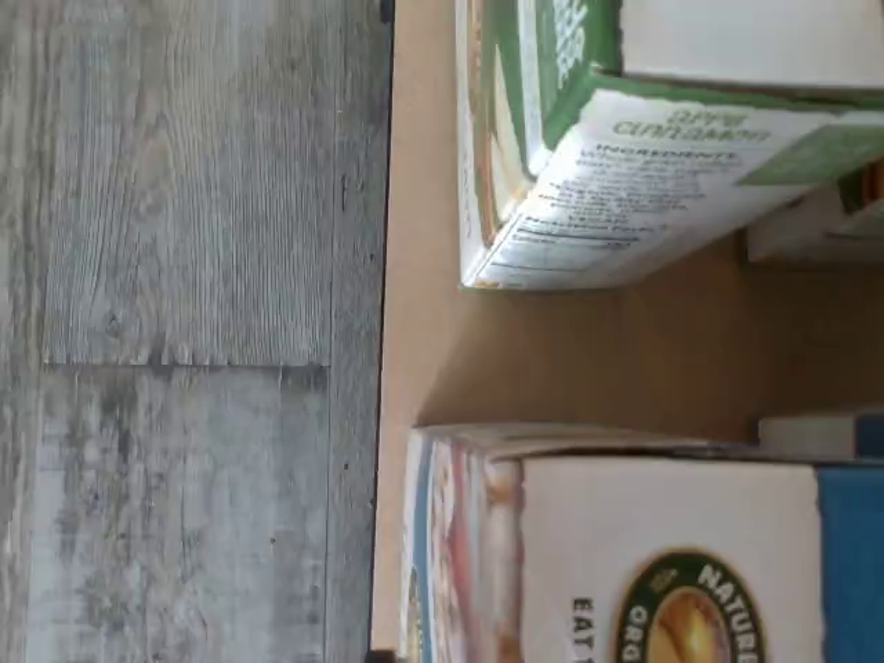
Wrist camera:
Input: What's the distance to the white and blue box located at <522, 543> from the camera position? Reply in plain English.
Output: Depth: 11.3 cm.
